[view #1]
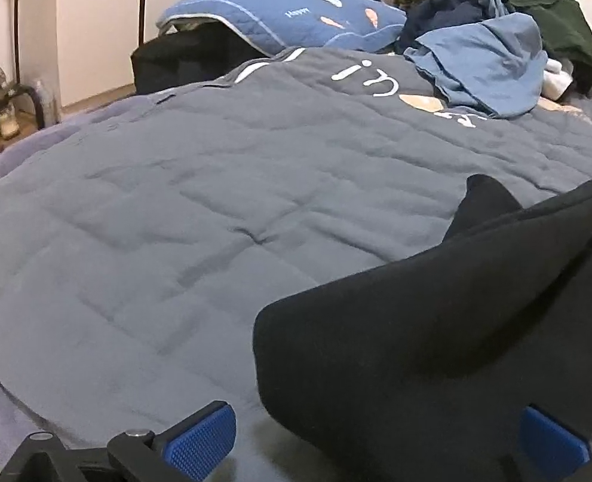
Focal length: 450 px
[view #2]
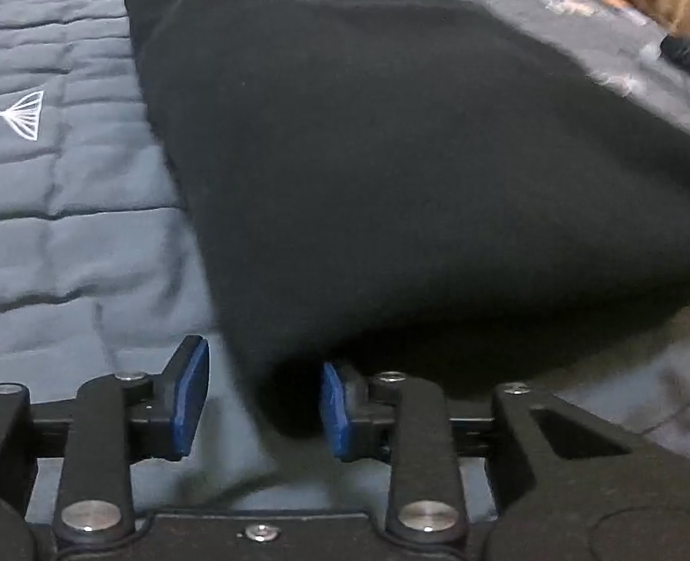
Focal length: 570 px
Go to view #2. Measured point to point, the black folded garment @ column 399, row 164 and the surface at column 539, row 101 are 0.094 meters apart.
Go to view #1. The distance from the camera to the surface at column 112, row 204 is 0.299 meters.
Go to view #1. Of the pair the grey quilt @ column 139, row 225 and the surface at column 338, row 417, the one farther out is the grey quilt @ column 139, row 225.
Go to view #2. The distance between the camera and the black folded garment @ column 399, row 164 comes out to 0.182 meters.
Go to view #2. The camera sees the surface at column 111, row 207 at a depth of 0.243 meters.
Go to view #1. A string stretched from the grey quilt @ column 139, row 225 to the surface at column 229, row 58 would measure 0.658 meters.
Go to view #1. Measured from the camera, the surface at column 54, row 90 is 1.520 meters away.
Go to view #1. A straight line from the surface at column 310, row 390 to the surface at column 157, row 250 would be 0.160 meters long.
